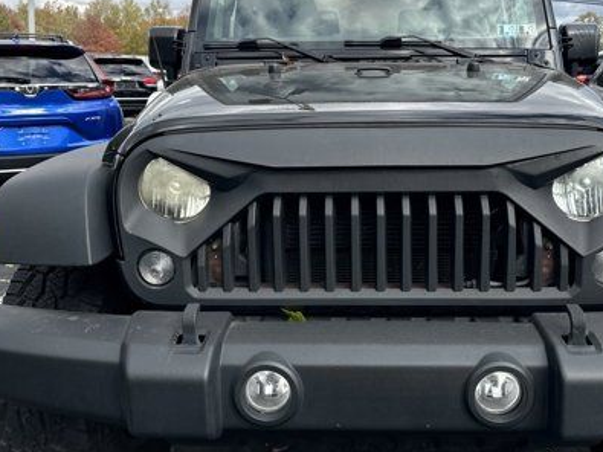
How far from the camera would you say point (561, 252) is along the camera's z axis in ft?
6.10

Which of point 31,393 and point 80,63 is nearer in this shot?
point 31,393

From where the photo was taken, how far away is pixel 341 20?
322 cm

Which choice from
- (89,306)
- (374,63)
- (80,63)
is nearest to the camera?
(89,306)

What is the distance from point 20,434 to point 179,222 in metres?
0.81

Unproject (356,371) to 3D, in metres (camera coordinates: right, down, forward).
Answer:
(0.13, 0.35, 1.74)

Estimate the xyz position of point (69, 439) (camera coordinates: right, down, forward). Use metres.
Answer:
(-0.67, 0.61, 2.18)

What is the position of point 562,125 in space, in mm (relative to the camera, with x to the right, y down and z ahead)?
(682, -260, 1834)

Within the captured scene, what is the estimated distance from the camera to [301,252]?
6.24 feet

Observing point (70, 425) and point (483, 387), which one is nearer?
point (483, 387)

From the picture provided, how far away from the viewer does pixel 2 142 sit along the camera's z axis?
6894 mm

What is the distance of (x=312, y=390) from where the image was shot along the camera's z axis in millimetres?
1761

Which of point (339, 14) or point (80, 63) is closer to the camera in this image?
point (339, 14)

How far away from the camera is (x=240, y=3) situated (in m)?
3.33

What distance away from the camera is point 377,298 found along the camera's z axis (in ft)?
6.28

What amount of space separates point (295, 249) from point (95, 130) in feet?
18.9

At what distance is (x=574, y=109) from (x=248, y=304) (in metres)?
1.05

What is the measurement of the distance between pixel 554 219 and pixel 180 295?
1013 millimetres

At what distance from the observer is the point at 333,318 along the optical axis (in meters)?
1.97

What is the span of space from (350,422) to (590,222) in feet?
2.65

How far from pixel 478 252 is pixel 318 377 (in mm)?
548

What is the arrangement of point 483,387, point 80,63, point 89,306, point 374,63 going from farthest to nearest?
point 80,63
point 374,63
point 89,306
point 483,387

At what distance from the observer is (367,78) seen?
8.16 feet
